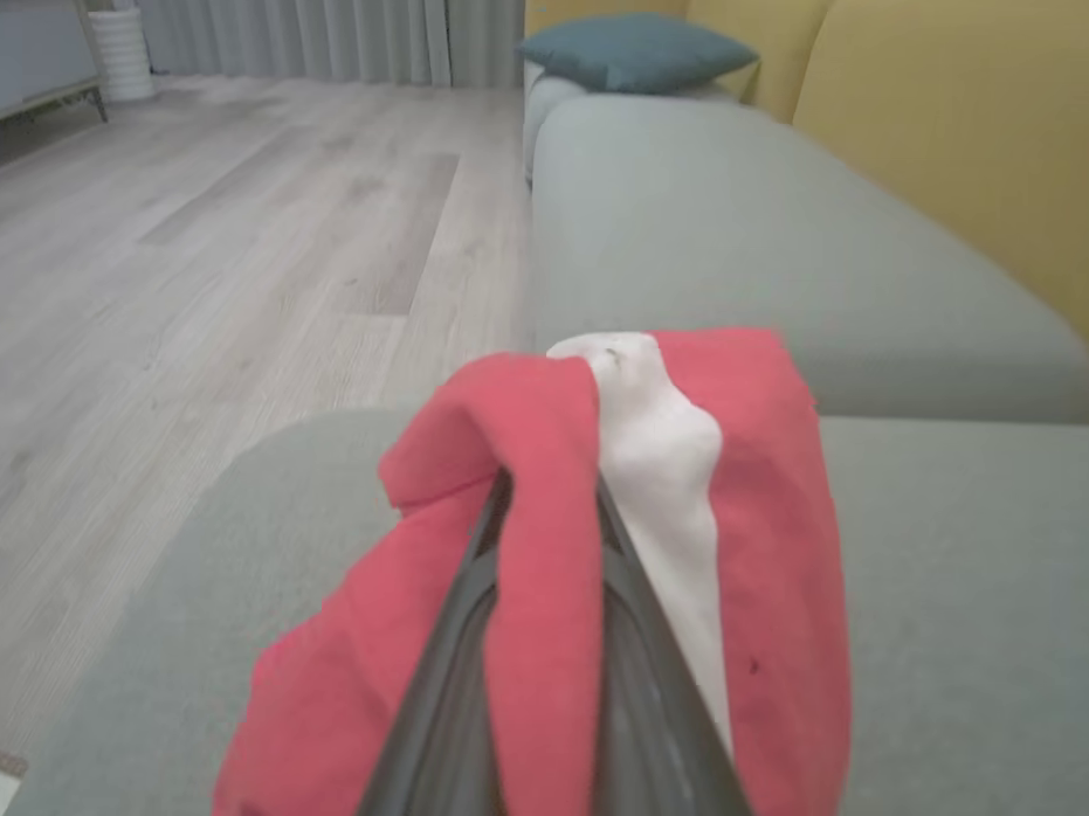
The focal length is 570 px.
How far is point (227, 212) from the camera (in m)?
1.56
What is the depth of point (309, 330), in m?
1.12
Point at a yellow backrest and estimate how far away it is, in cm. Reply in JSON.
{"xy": [1063, 106], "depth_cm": 65.7}
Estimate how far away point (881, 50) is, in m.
1.02
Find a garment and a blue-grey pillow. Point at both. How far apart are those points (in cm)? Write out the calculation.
Garment: pixel (673, 410), depth ≈ 11.9 cm
Blue-grey pillow: pixel (632, 54), depth ≈ 136.4 cm
Gap in the image plane ≈ 90.2 cm
Depth gap = 136.4 − 11.9 = 124.5 cm
Total distance = √(gap in the image plane² + depth gap²) = √(90.2² + 124.5²) = 153.7 cm
